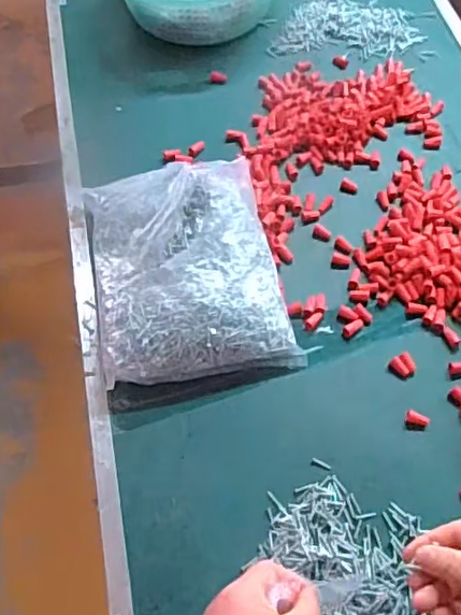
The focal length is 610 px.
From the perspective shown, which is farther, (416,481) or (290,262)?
(290,262)

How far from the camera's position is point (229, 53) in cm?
88.2

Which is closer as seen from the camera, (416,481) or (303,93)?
(416,481)

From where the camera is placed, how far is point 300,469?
58.5 cm

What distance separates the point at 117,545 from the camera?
0.559 metres

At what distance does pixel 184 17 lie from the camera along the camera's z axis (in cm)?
83.7

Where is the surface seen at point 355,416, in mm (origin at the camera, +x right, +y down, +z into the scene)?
(128, 112, 614)

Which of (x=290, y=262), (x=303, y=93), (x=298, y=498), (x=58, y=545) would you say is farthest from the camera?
(x=58, y=545)

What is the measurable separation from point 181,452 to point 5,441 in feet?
2.929

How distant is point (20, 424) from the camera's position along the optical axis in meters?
1.360

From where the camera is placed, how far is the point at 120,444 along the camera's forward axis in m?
0.603

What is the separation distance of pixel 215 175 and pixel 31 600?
99.9cm

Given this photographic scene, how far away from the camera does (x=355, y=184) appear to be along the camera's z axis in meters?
0.755

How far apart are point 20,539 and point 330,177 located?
1.006 m

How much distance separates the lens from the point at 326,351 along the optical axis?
2.141 feet

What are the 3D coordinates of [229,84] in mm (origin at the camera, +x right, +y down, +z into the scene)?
(-1, -311, 851)

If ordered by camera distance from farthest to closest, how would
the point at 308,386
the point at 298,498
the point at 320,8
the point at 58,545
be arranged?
1. the point at 58,545
2. the point at 320,8
3. the point at 308,386
4. the point at 298,498

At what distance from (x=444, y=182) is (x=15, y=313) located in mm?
1449

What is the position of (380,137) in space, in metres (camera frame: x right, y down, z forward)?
(0.199, -0.224, 0.797)

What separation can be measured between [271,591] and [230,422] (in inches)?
8.28

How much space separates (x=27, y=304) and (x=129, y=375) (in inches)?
54.61

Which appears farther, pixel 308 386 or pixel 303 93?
pixel 303 93

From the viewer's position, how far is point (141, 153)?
807 millimetres
